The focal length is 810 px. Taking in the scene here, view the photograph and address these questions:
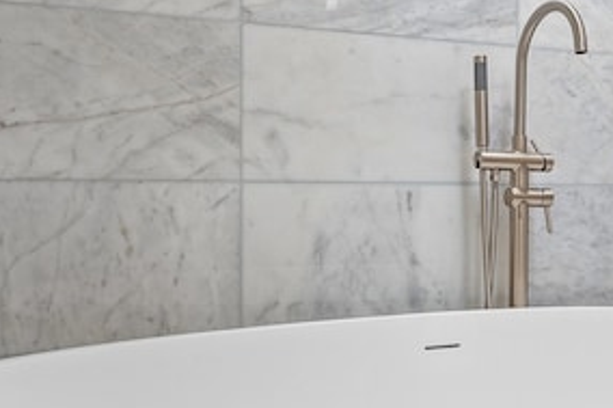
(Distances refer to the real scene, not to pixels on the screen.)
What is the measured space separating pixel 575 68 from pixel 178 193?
3.14ft

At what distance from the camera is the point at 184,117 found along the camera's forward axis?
159cm

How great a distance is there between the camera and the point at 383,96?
1706 mm

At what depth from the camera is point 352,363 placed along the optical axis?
57.2 inches

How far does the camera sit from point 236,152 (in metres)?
1.62

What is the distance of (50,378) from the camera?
119 cm

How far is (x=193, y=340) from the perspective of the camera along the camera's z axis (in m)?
1.36

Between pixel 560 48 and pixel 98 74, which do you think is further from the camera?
pixel 560 48

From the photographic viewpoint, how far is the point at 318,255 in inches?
65.4

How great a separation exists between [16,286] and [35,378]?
0.40 m

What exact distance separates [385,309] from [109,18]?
0.79m

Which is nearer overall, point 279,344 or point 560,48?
point 279,344

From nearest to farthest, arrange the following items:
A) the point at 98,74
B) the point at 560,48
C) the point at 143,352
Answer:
the point at 143,352 → the point at 98,74 → the point at 560,48

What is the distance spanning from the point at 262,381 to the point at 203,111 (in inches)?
21.2

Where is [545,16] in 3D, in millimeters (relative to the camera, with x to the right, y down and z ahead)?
(504, -397, 1660)

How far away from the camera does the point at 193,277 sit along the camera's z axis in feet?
5.23

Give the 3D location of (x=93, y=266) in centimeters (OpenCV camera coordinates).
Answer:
(-39, 12, 155)

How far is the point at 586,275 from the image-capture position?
1.85 metres

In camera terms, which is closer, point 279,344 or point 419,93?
point 279,344

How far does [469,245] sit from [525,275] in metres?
0.15

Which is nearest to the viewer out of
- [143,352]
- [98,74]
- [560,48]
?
[143,352]

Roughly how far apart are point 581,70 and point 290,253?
32.3 inches

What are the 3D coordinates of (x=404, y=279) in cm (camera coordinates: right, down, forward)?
(21, 16, 171)
